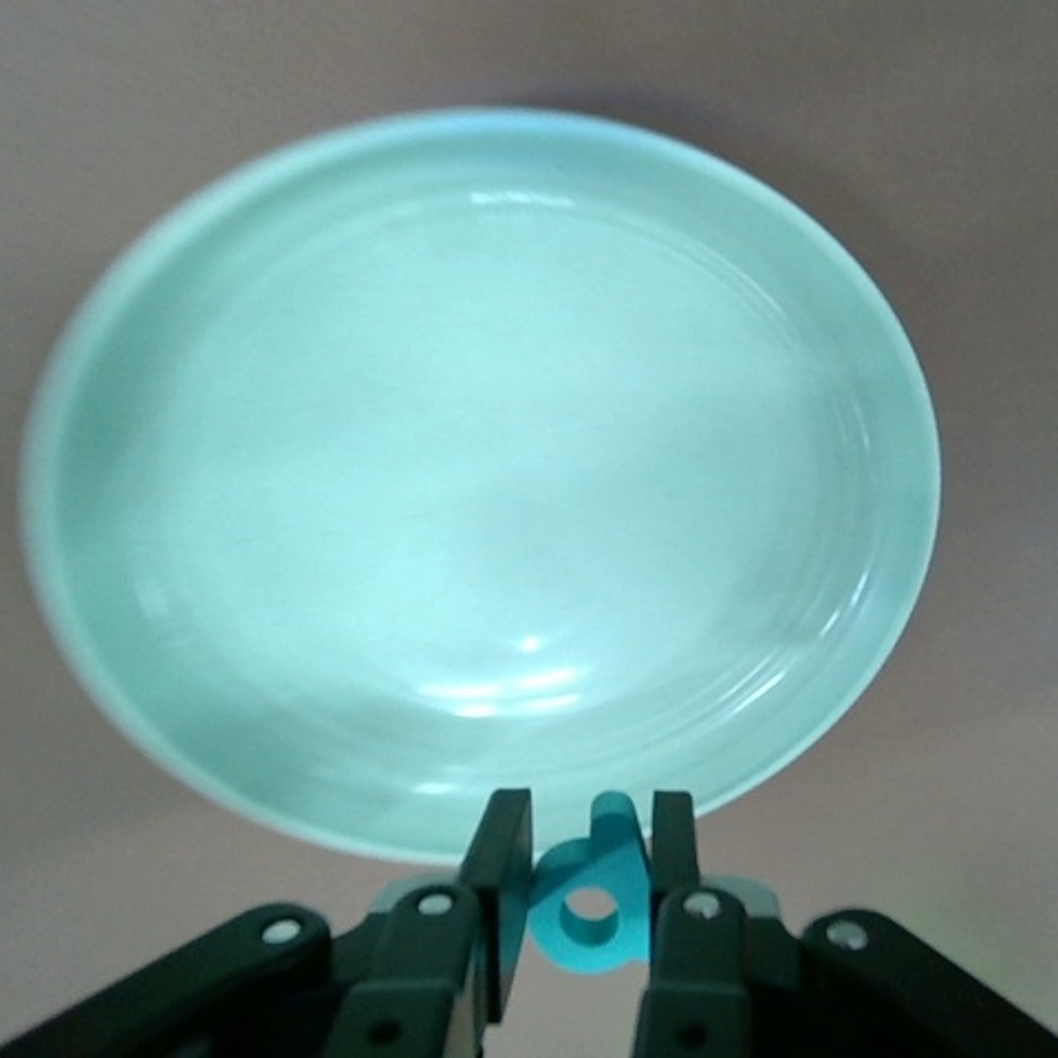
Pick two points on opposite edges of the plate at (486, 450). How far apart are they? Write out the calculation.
Real size ≈ 18.9 cm
Edge pixels: (35, 581), (920, 378)
Size in pixels = √((920 − 35)² + (581 − 378)²) = 908 px
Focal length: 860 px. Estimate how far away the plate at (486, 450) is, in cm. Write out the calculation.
Distance from the camera = focal length × real size / size in pixels = 860 × 18.9 / 908 = 17.9 cm
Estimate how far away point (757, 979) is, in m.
0.108
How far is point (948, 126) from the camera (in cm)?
18.0
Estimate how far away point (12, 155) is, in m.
0.154
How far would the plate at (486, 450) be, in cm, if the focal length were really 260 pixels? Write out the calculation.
Distance from the camera = focal length × real size / size in pixels = 260 × 18.9 / 908 = 5.4 cm
